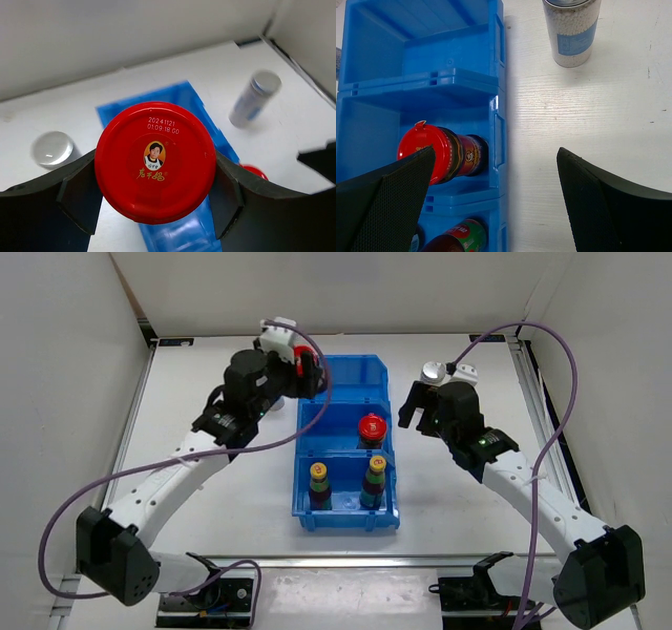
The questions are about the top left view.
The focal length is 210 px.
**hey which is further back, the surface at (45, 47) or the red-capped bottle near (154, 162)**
Seen from the camera, of the surface at (45, 47) and the red-capped bottle near (154, 162) the further one is the surface at (45, 47).

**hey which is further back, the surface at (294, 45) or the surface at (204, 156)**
Seen from the camera, of the surface at (294, 45) and the surface at (204, 156) the further one is the surface at (294, 45).

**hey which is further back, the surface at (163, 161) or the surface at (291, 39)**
Seen from the camera, of the surface at (163, 161) and the surface at (291, 39) the further one is the surface at (291, 39).

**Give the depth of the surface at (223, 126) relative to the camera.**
The picture puts the surface at (223, 126) at a depth of 53.2 centimeters.

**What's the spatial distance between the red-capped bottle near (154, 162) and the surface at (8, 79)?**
Taking depth into account, the red-capped bottle near (154, 162) and the surface at (8, 79) are 55.3 centimeters apart.

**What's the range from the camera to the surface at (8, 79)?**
The surface at (8, 79) appears at a camera distance of 49.6 centimeters.

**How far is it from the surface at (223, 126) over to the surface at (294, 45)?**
Between the surface at (223, 126) and the surface at (294, 45), the distance is 48.3 centimeters.

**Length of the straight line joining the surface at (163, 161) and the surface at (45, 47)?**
The direct distance between the surface at (163, 161) and the surface at (45, 47) works out to 49.3 centimeters.

